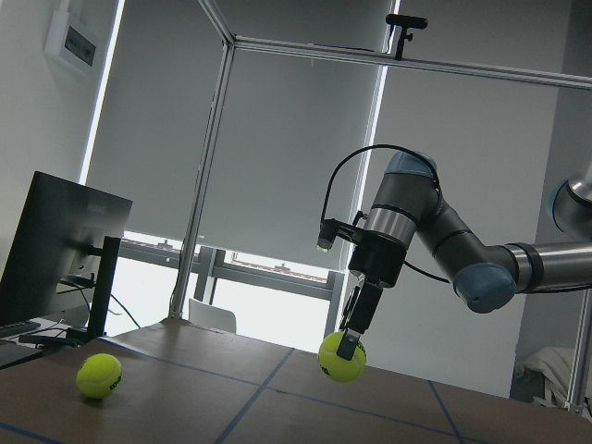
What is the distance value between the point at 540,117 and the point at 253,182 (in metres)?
1.672

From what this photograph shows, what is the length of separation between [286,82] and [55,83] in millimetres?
1286

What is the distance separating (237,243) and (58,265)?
1.631 meters

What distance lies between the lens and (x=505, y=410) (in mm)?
1082

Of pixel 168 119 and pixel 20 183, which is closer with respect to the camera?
pixel 20 183

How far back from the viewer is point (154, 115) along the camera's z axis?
2.685m

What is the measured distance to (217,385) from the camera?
85.2cm

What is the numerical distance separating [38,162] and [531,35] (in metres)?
2.827

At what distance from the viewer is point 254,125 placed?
2.640m

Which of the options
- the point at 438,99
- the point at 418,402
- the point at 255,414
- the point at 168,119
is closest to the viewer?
the point at 255,414

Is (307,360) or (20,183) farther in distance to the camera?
(20,183)

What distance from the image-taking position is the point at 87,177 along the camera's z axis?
2.703 m

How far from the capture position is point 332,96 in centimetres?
259.9

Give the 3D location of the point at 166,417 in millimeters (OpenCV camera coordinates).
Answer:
(-201, 301, 666)

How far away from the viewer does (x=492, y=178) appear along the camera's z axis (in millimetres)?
2384

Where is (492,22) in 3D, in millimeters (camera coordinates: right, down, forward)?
(1131, -1159, 2464)

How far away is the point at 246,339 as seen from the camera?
126.5 centimetres

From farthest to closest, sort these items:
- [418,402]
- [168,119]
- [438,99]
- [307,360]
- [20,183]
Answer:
[168,119]
[438,99]
[20,183]
[307,360]
[418,402]

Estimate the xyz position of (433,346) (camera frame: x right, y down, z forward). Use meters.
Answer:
(0.743, 0.664, 2.324)

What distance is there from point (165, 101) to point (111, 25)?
57.7cm

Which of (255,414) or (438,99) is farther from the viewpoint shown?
(438,99)

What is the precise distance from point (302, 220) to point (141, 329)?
5.057ft

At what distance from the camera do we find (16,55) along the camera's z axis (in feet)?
6.682
